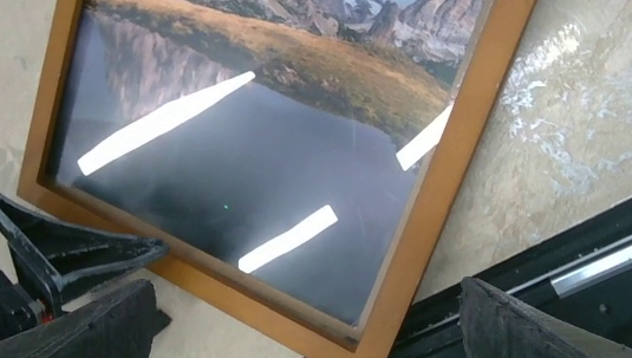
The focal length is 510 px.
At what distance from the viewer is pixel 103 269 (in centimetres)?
32.0

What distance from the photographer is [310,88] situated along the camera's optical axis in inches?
13.67

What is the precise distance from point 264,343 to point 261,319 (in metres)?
0.038

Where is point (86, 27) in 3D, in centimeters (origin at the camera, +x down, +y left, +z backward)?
(-12.0, 18.2, -41.1)

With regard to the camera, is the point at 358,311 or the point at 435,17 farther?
the point at 358,311

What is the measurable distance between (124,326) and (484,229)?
0.247 m

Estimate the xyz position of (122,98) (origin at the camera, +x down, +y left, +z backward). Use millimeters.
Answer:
(-63, 152, -404)

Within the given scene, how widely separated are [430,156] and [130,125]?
23.3cm

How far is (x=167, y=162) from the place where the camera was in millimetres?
393

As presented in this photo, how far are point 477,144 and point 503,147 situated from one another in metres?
0.019

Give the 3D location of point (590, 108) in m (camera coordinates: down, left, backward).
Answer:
(-0.040, -0.155, -0.292)

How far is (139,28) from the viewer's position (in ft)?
1.292

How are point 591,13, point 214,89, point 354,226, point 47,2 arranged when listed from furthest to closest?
point 47,2 > point 214,89 > point 354,226 > point 591,13

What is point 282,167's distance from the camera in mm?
357

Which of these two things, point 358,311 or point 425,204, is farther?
point 358,311

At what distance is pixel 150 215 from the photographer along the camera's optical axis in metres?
0.402

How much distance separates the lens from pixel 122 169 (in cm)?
40.9

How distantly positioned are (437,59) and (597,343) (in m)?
0.247

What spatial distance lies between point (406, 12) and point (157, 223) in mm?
240

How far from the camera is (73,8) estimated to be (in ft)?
1.316

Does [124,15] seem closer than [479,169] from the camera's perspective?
No

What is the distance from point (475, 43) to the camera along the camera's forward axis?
12.16 inches

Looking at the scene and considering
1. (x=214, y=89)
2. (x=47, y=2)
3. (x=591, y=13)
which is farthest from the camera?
(x=47, y=2)
